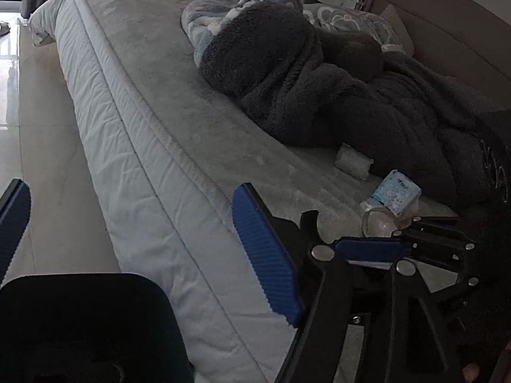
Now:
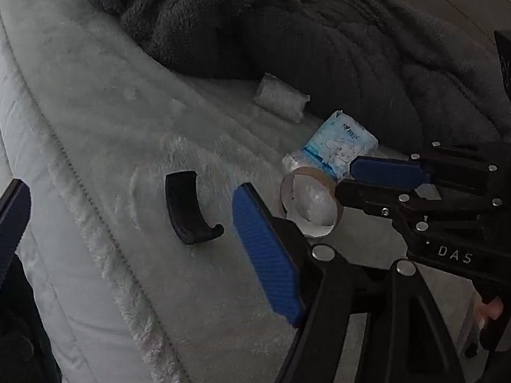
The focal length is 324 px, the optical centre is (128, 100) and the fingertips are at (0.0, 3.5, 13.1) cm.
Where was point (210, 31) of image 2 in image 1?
[310, 114]
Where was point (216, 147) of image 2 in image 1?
[319, 197]
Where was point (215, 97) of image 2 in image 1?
[310, 162]
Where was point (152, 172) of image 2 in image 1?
[287, 213]
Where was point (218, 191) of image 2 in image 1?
[326, 225]
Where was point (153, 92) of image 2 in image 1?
[275, 159]
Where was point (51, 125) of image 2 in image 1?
[214, 181]
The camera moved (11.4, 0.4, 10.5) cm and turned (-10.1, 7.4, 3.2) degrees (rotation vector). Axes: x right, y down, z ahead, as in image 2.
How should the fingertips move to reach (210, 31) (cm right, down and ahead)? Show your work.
Same point in image 1: (310, 114)
Lens distortion: too large to triangulate
Depth ≈ 31.1 cm
Right of the camera ≈ 8.2 cm
Down from the camera ≈ -6.9 cm
Offset = (right, down, depth) - fingertips = (8.2, -6.9, 31.1) - (0.0, 3.5, 13.1) = (8.2, -10.4, 18.0) cm
Between the fingers? no
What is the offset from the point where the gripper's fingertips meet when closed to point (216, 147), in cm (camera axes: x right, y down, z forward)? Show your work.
Same point in image 1: (319, 197)
Lens distortion: too large to triangulate
Depth ≈ 25.8 cm
Right of the camera ≈ 7.2 cm
Down from the camera ≈ 3.8 cm
Offset = (right, down, depth) - fingertips = (7.2, 3.8, 25.8) - (0.0, 3.5, 13.1) = (7.2, 0.3, 12.7) cm
Between the fingers? no
